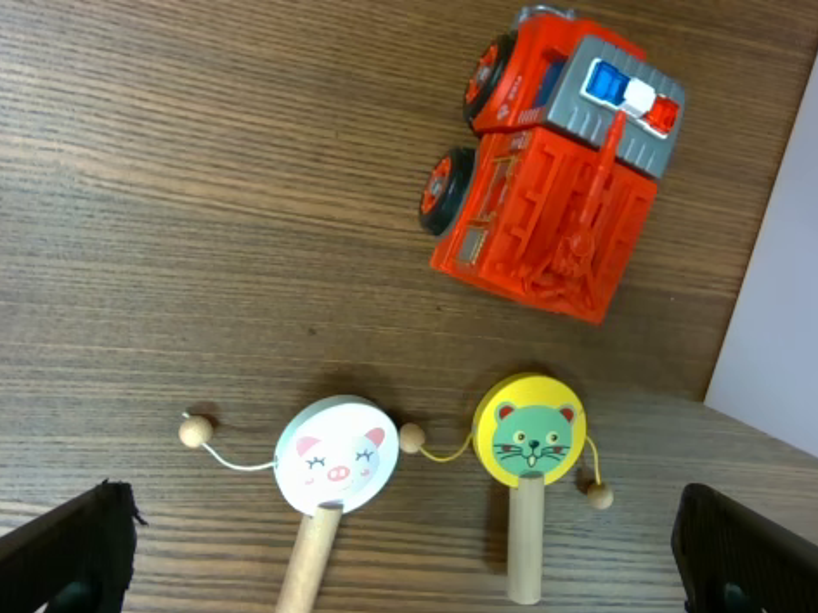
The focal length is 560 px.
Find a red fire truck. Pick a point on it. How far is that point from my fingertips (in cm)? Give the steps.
Where the fingertips would meet: at (402, 512), depth ≈ 9.5 cm
Red fire truck: at (536, 201), depth ≈ 15.8 cm
Ahead = object depth - fingertip depth = 15.8 - 9.5 = 6.3 cm
Right of the fingertips ≈ 3.7 cm
Down from the fingertips ≈ -6.5 cm
Total distance = sqrt(ahead^2 + right^2 + down^2) = sqrt(6.3^2 + 3.7^2 + (-6.5)^2) = 9.8 cm
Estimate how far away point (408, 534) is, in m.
0.245
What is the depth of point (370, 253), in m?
0.220
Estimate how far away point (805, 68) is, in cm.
24.3
